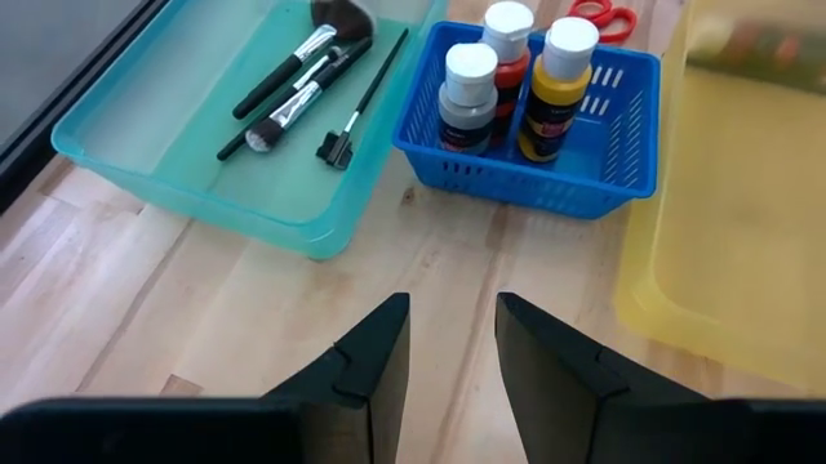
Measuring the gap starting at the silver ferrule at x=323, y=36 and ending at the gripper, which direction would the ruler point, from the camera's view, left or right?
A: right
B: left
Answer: A: right
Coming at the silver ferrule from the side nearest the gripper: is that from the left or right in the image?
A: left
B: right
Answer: B: right
